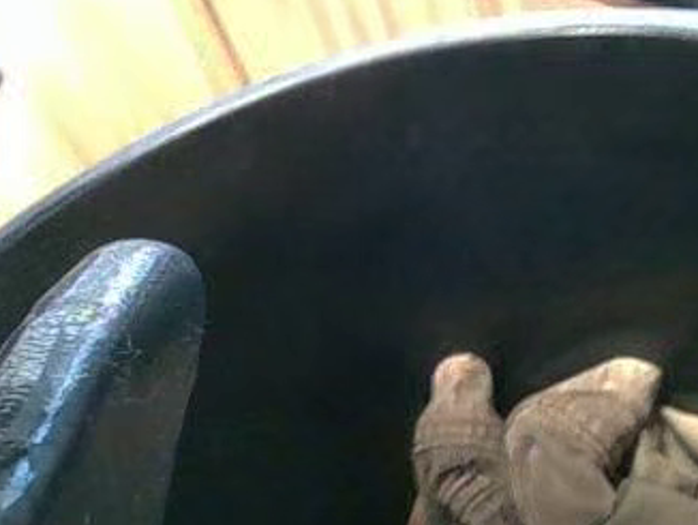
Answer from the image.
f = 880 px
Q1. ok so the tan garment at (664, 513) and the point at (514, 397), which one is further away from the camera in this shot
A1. The point at (514, 397)

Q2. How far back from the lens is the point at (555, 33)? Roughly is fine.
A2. Around 229 mm

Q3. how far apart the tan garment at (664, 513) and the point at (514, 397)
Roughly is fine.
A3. Around 71 mm

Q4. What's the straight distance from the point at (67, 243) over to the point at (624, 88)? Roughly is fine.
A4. Around 168 mm

